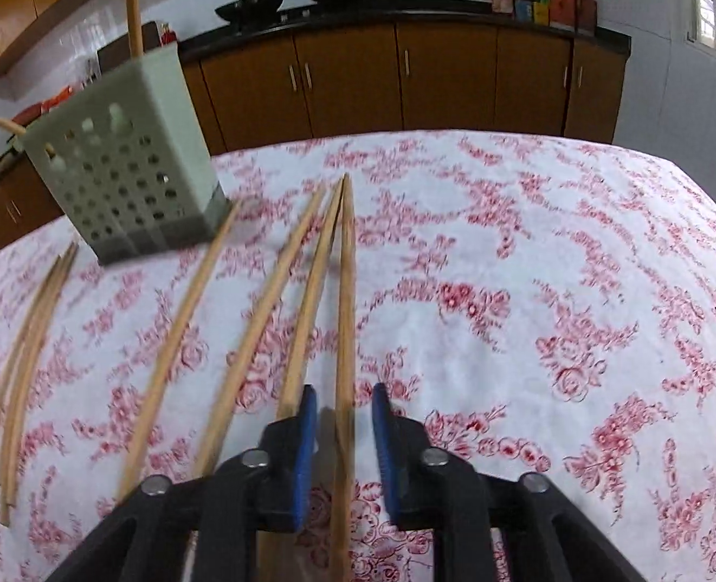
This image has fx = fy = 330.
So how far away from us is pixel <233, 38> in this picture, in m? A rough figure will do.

0.97 m.

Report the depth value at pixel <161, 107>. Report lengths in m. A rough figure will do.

0.15 m.

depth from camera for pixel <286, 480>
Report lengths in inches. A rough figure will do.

3 in.

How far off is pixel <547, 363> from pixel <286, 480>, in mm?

128 mm.

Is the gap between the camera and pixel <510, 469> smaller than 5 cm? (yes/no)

No.

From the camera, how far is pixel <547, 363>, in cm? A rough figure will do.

14 cm.

